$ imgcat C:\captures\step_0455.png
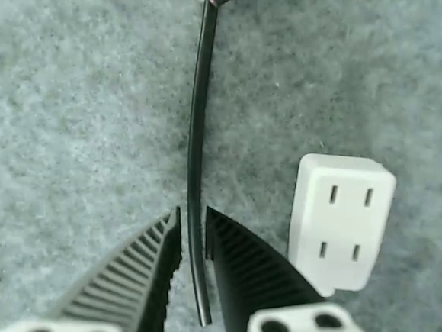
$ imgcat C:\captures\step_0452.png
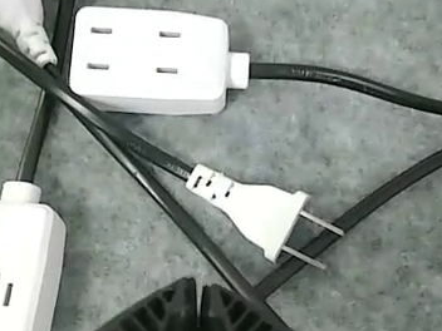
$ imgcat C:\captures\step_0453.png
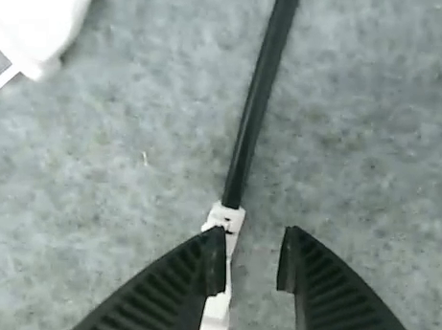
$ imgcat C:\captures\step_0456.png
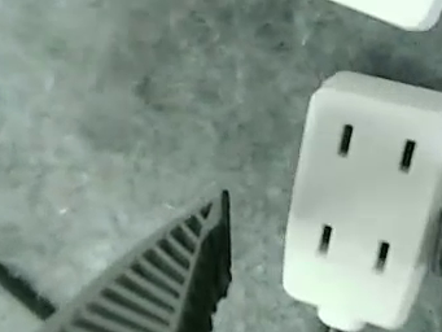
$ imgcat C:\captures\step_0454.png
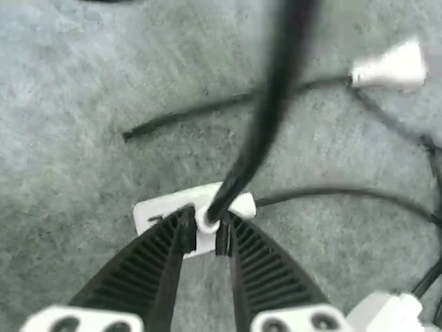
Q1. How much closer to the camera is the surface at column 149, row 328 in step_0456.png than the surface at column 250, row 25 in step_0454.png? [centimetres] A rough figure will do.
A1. 8

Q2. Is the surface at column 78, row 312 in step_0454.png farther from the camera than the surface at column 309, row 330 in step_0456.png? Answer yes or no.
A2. No.

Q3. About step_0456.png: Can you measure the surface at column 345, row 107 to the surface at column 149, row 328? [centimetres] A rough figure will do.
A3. 5

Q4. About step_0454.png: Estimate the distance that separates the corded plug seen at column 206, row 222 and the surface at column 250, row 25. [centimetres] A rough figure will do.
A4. 11

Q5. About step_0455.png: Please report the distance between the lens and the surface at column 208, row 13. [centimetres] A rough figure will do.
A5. 13

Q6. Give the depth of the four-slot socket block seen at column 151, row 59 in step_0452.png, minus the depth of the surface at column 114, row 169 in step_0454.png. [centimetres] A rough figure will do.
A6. 3

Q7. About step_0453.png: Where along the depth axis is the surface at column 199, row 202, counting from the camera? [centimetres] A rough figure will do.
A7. 13

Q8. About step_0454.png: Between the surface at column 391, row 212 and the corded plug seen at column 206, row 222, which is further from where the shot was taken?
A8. surface at column 391, row 212

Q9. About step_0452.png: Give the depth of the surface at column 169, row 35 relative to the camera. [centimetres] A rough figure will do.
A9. 19

